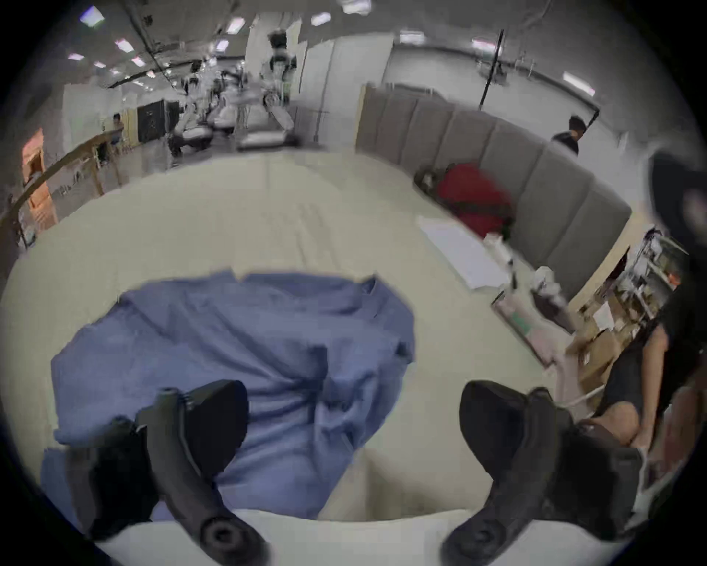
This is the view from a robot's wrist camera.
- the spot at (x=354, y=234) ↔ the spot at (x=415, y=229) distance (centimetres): 16.7
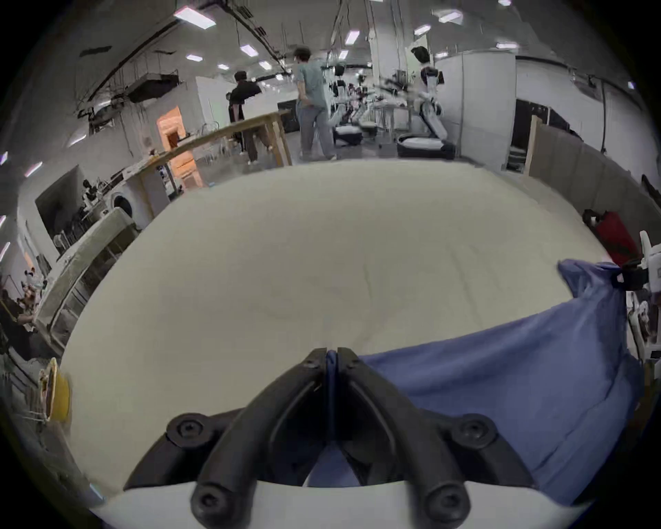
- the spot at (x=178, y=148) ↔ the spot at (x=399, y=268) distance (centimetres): 190.0
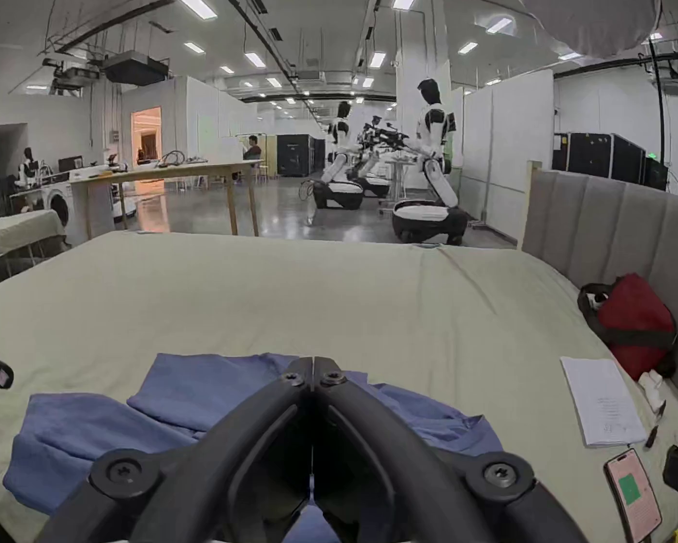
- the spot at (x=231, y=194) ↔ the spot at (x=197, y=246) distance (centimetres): 103.0
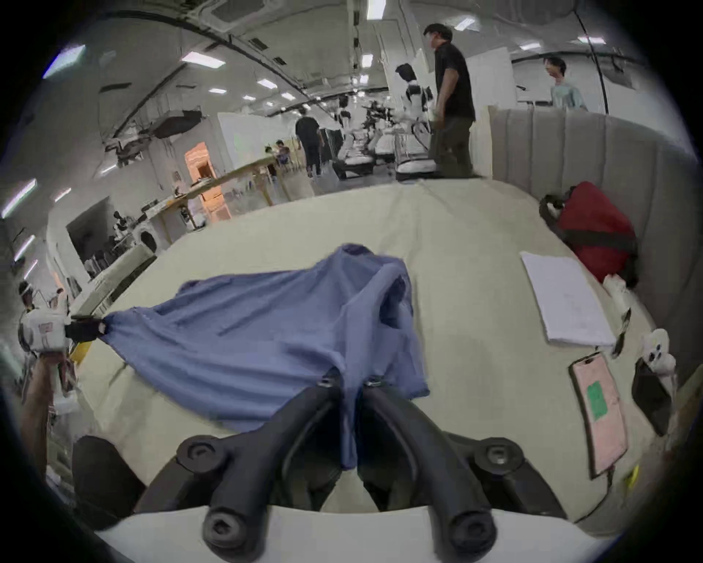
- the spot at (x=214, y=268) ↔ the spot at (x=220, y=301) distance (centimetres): 26.0
